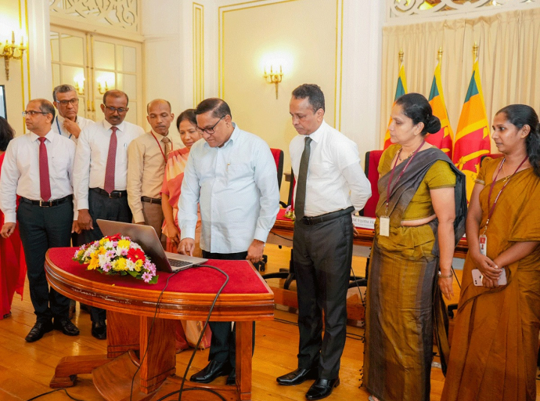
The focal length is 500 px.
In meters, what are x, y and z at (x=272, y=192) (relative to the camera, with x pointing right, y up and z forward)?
(0.01, 0.04, 2.46)

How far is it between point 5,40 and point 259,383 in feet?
14.7

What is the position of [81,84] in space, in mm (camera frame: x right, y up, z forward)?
(-2336, 1436, 6164)

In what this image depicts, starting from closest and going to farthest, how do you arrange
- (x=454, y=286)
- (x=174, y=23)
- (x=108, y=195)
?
(x=108, y=195) < (x=454, y=286) < (x=174, y=23)

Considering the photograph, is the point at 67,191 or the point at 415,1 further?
the point at 415,1

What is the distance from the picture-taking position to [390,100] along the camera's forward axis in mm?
5840

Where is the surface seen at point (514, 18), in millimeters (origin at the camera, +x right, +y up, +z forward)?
(2500, 1860, 5098)

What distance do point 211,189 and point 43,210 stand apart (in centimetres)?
138

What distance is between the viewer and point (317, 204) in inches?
96.5

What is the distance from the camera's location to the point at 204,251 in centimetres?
259

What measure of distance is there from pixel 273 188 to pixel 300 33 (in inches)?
173

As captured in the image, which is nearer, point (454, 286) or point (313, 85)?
point (313, 85)

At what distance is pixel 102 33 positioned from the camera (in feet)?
20.7

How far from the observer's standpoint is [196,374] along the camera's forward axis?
102 inches

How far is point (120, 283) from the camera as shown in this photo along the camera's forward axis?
1902 millimetres

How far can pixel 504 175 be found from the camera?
2.22 meters

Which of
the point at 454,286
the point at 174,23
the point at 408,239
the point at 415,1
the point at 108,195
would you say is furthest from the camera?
the point at 174,23

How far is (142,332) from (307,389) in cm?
100

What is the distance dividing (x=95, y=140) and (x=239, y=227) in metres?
1.39

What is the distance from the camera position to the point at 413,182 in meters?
2.17

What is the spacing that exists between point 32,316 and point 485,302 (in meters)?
3.06

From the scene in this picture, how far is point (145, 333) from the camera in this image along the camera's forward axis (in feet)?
6.73

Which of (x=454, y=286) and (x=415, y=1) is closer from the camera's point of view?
(x=454, y=286)
